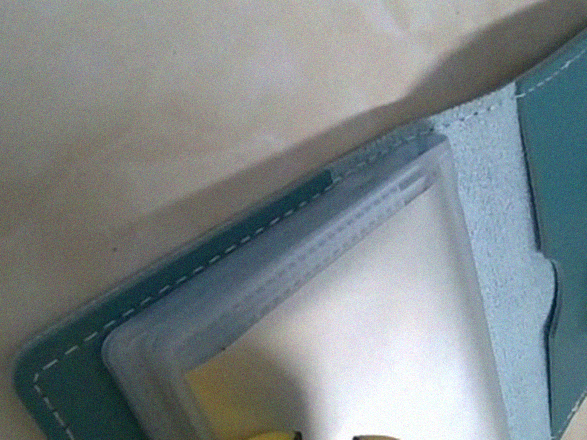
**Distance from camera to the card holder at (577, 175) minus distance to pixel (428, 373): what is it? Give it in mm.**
22

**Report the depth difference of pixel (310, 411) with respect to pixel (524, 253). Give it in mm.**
-34

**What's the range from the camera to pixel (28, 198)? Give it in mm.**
80

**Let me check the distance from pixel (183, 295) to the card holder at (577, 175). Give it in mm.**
97

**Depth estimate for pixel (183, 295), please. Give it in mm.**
89

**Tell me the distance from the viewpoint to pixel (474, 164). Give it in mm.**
114

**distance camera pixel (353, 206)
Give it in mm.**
97

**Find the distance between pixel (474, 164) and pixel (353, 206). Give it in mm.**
32

